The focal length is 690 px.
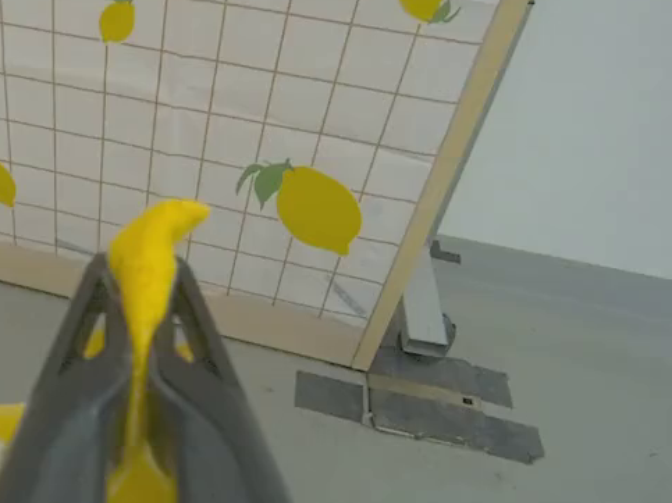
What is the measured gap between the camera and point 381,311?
73.4 cm

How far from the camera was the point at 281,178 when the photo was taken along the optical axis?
0.640m

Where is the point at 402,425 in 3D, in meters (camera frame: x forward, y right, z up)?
(0.743, 0.060, -0.172)

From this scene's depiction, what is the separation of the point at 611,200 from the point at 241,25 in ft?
1.614

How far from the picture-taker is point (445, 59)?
568mm

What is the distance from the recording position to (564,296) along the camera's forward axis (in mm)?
948

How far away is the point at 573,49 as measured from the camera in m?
0.754

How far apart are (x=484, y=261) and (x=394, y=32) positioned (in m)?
0.437

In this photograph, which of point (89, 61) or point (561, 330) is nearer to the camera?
point (89, 61)

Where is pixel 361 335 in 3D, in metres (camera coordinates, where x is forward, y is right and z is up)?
(0.755, 0.022, -0.086)

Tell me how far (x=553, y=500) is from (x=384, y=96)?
40.7cm

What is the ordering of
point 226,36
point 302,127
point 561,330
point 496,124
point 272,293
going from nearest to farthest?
1. point 226,36
2. point 302,127
3. point 272,293
4. point 496,124
5. point 561,330

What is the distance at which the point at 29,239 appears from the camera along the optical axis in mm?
700

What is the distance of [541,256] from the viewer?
3.017ft

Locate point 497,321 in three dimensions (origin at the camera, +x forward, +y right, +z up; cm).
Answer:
(89.4, 17.6, -8.0)

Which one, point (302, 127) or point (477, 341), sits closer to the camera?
point (302, 127)

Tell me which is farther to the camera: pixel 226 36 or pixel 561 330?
pixel 561 330

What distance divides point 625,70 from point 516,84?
94 mm

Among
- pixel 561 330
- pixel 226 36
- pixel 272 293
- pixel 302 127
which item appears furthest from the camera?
pixel 561 330

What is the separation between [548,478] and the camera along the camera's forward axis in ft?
2.440

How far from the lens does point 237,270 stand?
2.334ft

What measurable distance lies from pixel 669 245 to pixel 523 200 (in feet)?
0.537

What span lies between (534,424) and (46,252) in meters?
0.530
